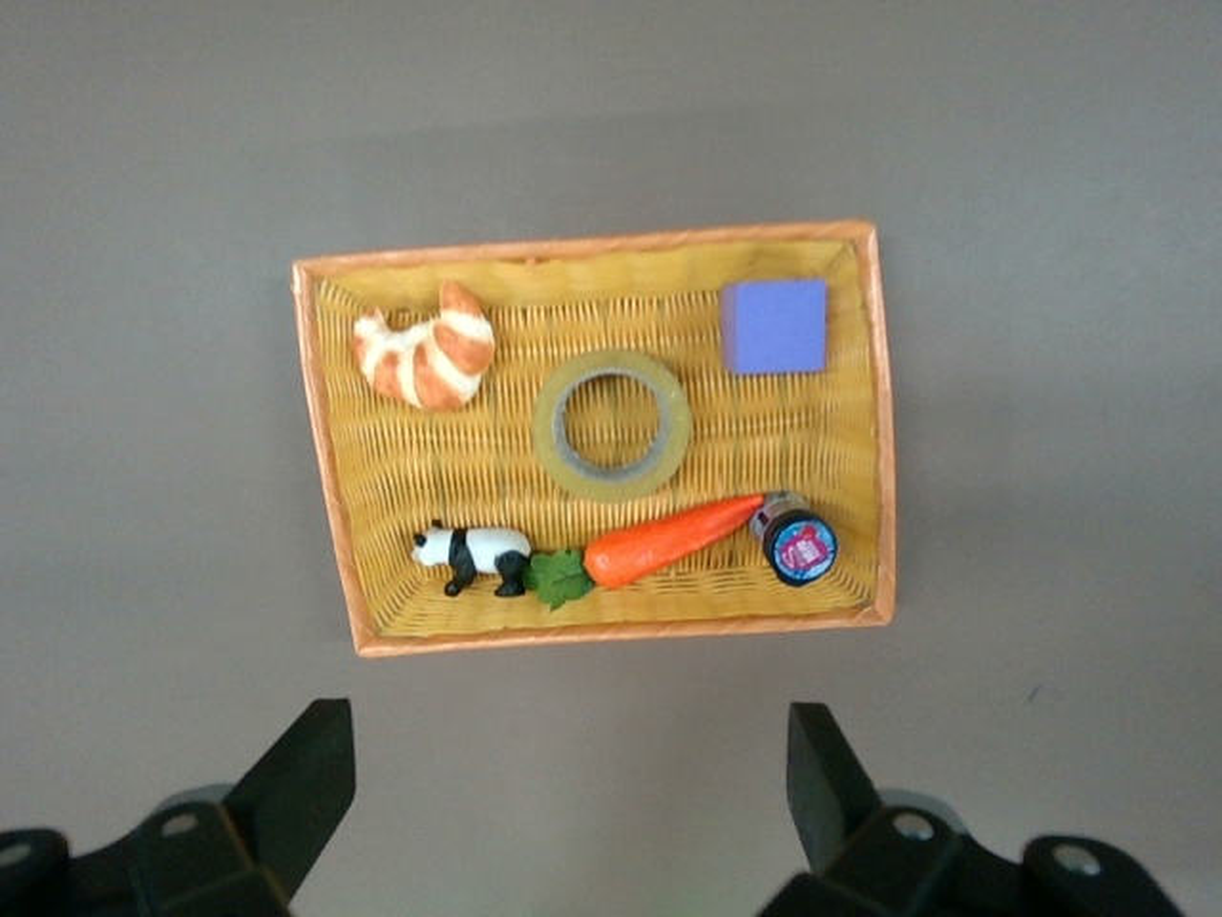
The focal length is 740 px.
Need depth of the basket from the camera. I need it in mm. Digits only.
Answer: 573
Need depth of the tape from the camera. I need it in mm. Digits only.
Answer: 533
What would a ruler say the basket is, lengthwise (mm)? Digits only.
Answer: 395
